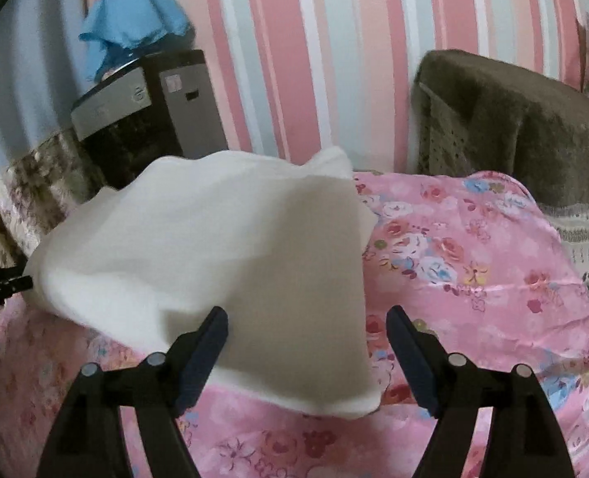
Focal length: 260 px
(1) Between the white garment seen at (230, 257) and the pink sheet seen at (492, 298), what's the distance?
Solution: 219 mm
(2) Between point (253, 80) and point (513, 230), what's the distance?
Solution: 772 mm
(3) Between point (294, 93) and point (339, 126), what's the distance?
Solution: 174 mm
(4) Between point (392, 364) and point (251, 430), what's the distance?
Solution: 104 mm
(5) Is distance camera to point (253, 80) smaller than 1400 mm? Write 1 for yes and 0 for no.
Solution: 1
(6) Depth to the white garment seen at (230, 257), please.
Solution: 182 mm
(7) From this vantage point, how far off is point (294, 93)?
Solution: 690 mm
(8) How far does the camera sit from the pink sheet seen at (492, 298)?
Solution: 167 mm
